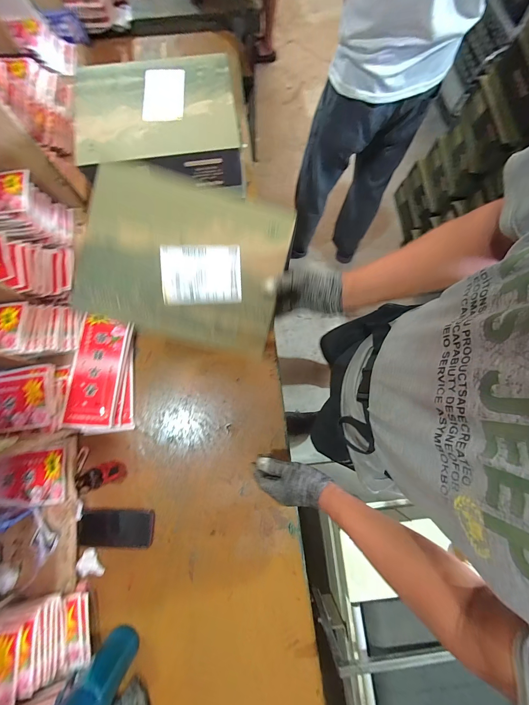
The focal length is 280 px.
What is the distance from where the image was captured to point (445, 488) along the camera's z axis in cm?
23.8

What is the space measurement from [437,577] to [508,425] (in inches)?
11.06

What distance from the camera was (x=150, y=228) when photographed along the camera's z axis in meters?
0.435

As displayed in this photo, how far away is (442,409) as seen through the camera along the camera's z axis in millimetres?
251

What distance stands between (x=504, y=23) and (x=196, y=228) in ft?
6.261

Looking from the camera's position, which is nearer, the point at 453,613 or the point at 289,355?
the point at 453,613

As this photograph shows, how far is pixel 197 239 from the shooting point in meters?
0.449

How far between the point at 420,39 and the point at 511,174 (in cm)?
61.6

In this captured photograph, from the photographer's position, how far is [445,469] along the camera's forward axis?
0.793 ft

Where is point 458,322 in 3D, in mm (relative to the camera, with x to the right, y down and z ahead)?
(179, -28, 257)

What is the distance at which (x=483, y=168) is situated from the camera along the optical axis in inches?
44.32

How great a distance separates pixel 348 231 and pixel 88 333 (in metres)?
1.269

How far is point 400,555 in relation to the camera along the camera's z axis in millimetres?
384

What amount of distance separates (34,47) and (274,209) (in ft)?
4.828

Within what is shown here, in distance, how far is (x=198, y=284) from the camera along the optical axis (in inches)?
17.98

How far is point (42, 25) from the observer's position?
89.5 centimetres

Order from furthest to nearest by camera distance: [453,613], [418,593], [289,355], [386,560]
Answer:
[289,355] > [386,560] > [418,593] > [453,613]

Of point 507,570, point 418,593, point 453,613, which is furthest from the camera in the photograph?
point 418,593

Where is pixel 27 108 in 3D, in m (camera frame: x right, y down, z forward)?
(-0.673, -0.693, 0.771)

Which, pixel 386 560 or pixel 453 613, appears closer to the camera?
pixel 453 613

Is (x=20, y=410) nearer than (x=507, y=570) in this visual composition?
No

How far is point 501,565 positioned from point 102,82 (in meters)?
0.975

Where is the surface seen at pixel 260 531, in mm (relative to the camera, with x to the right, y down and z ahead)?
(-10, 419, 644)
